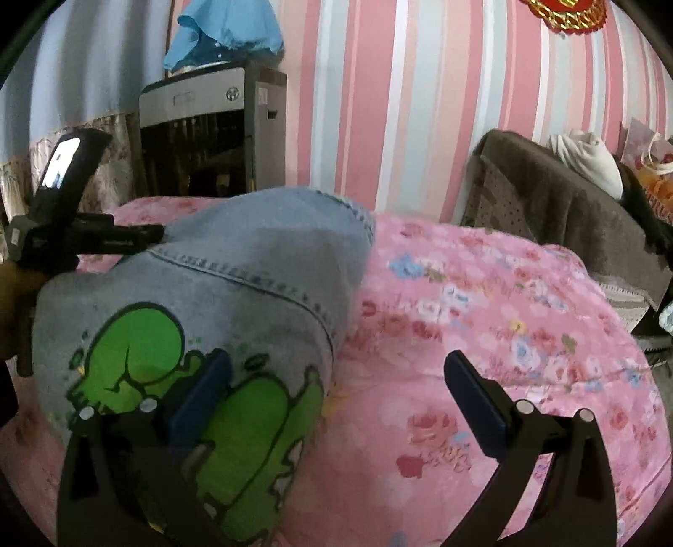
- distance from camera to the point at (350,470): 12.2 centimeters
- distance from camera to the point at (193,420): 6.6 centimeters
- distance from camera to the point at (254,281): 14.1 centimeters
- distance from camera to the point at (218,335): 11.5 centimeters
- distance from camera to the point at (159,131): 49.2 centimeters
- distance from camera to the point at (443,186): 81.3 centimeters
